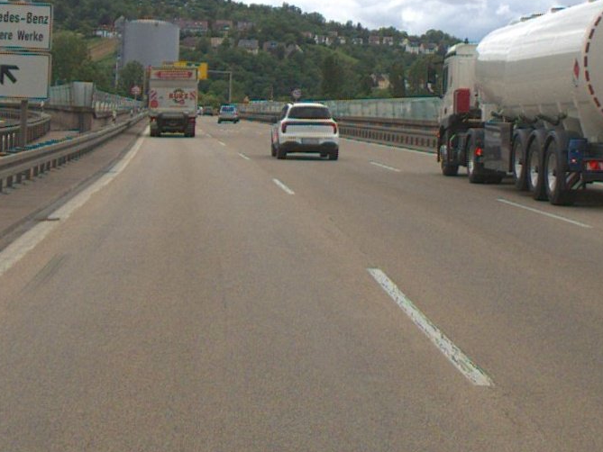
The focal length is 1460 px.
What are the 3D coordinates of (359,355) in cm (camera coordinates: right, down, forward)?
(36, 78, 938)

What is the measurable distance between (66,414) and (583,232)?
1228 cm

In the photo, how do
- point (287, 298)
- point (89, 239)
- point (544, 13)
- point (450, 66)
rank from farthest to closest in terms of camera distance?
point (450, 66)
point (544, 13)
point (89, 239)
point (287, 298)

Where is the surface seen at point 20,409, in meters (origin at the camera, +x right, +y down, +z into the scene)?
(-1.45, 0.90, 7.55)

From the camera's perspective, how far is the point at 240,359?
9.17 metres

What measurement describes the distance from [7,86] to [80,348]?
19.9 m

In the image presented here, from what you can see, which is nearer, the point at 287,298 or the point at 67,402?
the point at 67,402

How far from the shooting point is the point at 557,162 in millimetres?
24145

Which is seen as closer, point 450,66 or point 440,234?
point 440,234

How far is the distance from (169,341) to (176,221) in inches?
389

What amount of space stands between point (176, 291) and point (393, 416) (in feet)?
16.3

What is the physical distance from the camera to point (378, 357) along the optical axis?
30.5 ft

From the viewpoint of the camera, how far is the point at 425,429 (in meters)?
7.27

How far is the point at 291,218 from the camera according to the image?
19924 millimetres

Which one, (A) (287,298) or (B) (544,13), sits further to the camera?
(B) (544,13)

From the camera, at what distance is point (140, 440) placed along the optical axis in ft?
22.6

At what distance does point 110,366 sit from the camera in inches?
344

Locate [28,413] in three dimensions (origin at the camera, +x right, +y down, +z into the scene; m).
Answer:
(-1.38, 0.90, 7.39)

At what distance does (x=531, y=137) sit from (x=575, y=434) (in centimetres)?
1937

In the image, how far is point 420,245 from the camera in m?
16.7

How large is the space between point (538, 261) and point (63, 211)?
8272 mm

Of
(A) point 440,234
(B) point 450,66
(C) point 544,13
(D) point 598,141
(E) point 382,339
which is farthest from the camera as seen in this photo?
(B) point 450,66

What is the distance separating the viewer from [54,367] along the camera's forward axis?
865cm
